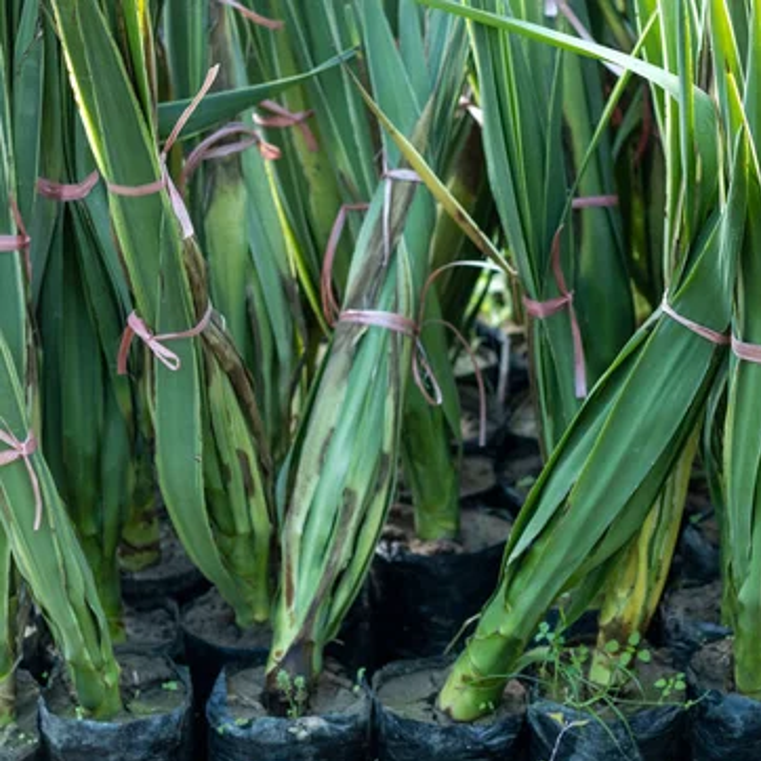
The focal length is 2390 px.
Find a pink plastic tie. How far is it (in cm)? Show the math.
Position in the image: (162, 165)
Endpoints: (179, 228), (215, 66)
Size in pixels = √((215 - 179)² + (228 - 66)²) = 166 px
Actual size ≈ 12.4 cm
Distance from the camera = focal length · actual size / size in pixels = 2390 · 12.4 / 166 = 178.5 cm
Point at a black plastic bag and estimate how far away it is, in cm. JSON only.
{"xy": [759, 755], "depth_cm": 188.6}
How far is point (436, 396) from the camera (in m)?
2.074
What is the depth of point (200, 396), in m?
1.895
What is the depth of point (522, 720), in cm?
189.3
